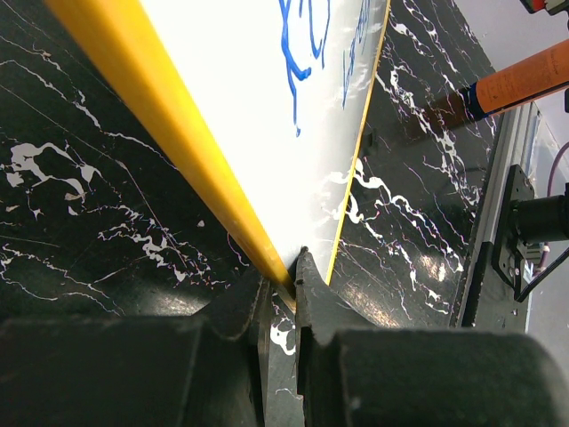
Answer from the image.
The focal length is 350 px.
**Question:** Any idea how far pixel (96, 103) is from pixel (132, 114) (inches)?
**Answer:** 0.8 in

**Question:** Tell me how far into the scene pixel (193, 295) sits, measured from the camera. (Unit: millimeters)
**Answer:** 223 mm

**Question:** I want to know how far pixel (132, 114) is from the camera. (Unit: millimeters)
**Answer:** 219 mm

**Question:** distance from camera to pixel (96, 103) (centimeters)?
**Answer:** 20.8 cm

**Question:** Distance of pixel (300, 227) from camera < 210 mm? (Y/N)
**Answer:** Y

